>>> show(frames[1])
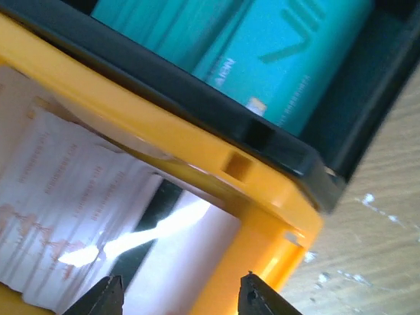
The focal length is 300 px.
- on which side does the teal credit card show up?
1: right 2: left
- 1
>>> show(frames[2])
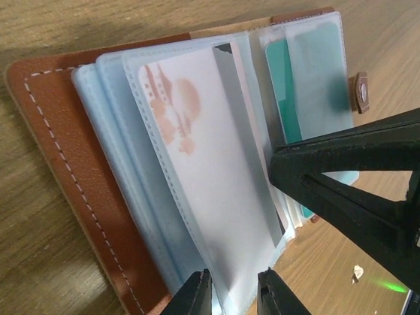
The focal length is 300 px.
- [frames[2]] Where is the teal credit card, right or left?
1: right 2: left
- 1
